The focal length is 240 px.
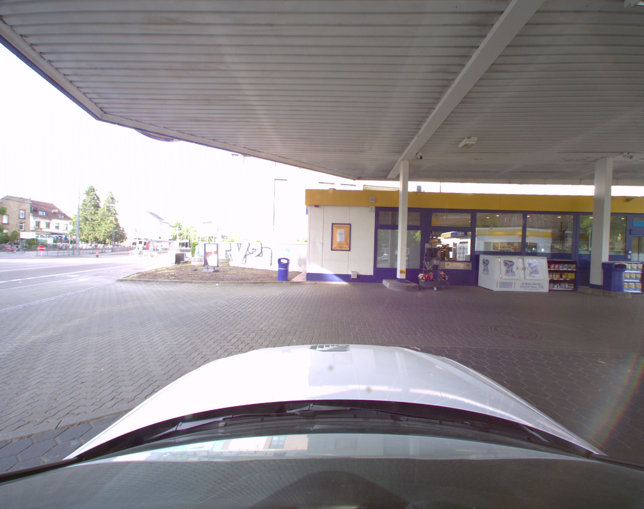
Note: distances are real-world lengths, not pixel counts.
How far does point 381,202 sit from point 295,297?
4.91 metres

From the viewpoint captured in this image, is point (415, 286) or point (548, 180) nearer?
point (415, 286)

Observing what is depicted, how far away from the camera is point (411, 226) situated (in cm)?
927

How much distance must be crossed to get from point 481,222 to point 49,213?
102 metres

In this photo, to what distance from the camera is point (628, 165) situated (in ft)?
29.0

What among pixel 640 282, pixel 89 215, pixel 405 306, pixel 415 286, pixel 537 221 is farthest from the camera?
pixel 89 215

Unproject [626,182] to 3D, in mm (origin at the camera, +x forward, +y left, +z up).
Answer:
(10447, -13026, 3003)

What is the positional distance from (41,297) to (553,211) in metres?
18.1

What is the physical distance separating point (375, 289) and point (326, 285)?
183 centimetres

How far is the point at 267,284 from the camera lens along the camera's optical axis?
30.7 ft

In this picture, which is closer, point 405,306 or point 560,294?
point 405,306

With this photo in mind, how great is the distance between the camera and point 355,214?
9.34 m

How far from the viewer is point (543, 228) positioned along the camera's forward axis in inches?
552

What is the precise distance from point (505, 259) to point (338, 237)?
230 inches

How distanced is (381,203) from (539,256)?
567 centimetres

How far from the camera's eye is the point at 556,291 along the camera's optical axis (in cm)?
829

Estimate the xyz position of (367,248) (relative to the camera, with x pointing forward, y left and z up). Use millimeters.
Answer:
(9343, -1573, 187)

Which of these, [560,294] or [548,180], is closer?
[560,294]

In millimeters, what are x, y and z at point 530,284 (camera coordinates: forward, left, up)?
(8212, -6950, -1044)

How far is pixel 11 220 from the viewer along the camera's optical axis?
190 feet

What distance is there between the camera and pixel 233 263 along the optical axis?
1847cm

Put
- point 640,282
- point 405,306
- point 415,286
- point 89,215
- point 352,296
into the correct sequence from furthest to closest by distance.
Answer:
1. point 89,215
2. point 640,282
3. point 415,286
4. point 352,296
5. point 405,306

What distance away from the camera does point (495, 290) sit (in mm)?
8250
